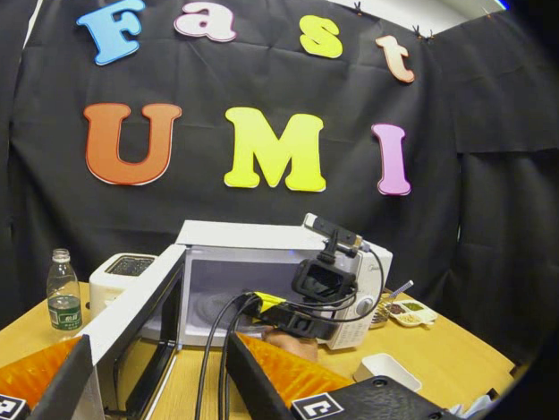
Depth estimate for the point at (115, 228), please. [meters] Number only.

0.705

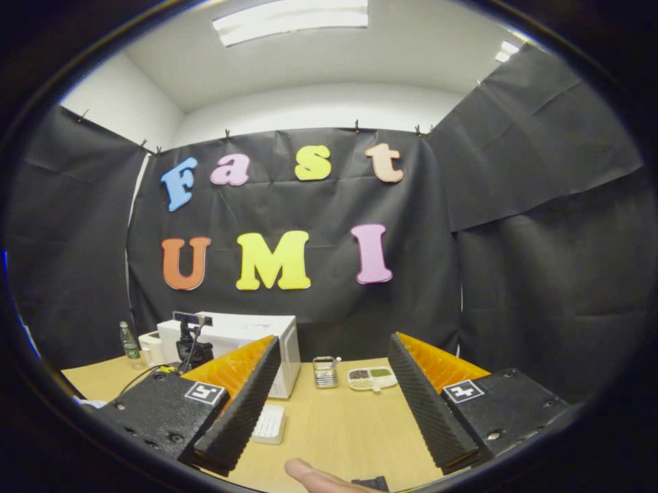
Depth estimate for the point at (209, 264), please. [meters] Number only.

0.985

